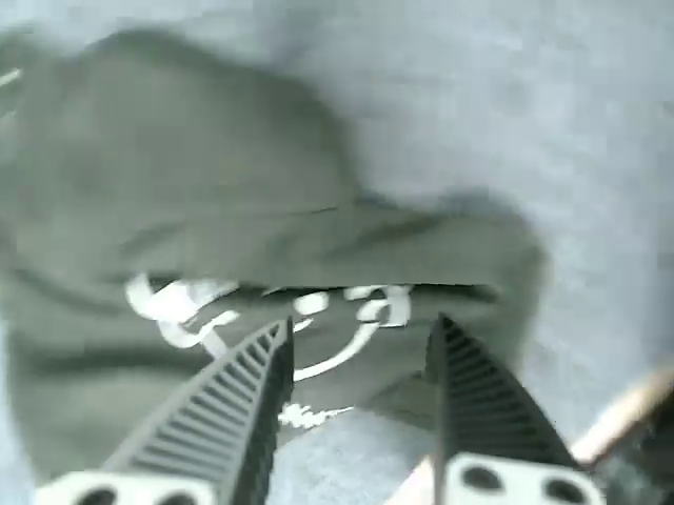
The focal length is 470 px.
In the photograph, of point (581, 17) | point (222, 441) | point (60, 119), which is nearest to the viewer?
point (222, 441)

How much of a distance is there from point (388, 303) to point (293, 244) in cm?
5.5

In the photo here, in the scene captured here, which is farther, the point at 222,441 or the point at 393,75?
the point at 393,75

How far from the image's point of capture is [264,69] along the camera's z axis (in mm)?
223

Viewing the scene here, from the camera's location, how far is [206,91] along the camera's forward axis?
0.747ft

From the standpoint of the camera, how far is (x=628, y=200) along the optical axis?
22.2 cm

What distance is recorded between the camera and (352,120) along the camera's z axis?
0.225 metres

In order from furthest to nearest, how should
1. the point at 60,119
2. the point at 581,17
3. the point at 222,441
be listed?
the point at 60,119
the point at 581,17
the point at 222,441

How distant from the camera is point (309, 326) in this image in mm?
236

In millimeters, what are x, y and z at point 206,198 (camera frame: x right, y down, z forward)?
(-64, -28, 237)

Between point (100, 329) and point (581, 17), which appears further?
point (100, 329)

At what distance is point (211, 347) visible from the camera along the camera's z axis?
0.247 meters

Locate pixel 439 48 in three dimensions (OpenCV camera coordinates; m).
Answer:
(0.047, -0.092, 0.215)

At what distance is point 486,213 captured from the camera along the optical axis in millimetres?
228

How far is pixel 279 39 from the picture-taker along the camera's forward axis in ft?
0.722

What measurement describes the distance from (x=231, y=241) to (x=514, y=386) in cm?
17.0

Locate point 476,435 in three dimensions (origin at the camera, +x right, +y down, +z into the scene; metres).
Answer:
(0.025, 0.032, 0.086)

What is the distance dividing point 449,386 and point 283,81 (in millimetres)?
172

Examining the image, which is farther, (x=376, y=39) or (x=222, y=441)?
(x=376, y=39)

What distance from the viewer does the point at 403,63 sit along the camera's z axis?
218 mm

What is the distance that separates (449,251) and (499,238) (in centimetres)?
2.5

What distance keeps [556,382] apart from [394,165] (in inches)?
5.39

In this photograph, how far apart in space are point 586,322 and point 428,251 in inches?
3.36
